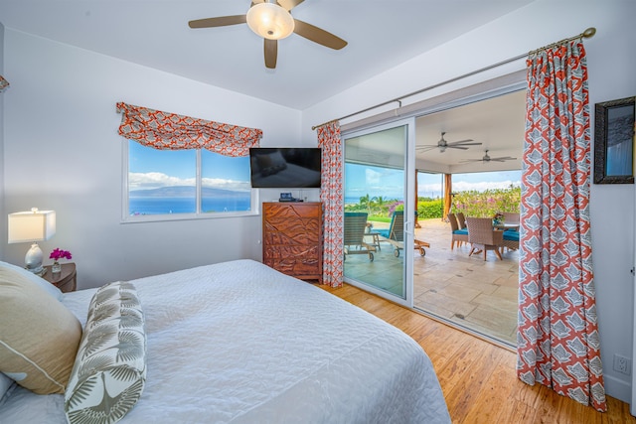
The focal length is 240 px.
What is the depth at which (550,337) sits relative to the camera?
163 cm

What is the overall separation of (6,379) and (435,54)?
11.2ft

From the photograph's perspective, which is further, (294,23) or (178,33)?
(178,33)

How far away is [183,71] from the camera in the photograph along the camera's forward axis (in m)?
2.90

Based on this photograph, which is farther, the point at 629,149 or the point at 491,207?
the point at 491,207

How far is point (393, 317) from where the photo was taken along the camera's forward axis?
8.45 ft

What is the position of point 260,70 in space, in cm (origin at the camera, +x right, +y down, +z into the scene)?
(-67, -167, 282)

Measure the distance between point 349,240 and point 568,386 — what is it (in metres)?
2.44

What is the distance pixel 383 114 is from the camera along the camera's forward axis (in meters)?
2.78

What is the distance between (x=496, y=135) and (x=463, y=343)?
15.4 feet

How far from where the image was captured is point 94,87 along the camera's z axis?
2516 mm

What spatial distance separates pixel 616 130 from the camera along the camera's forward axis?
149cm

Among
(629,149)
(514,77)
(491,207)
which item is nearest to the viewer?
(629,149)

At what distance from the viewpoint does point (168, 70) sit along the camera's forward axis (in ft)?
9.38

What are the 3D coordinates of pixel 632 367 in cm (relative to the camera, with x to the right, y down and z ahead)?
(186, 92, 142)

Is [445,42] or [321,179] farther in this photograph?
[321,179]

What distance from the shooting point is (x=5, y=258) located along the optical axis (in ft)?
7.23

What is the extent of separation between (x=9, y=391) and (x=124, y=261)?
2.27 m

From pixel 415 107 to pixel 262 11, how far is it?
175 cm

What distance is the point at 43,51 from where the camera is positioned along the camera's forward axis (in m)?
2.29

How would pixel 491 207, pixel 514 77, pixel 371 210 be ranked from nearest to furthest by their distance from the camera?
pixel 514 77 → pixel 371 210 → pixel 491 207

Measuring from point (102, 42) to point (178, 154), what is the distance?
4.08ft

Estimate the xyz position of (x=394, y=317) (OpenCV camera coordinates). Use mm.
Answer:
(815, 1130, 2576)
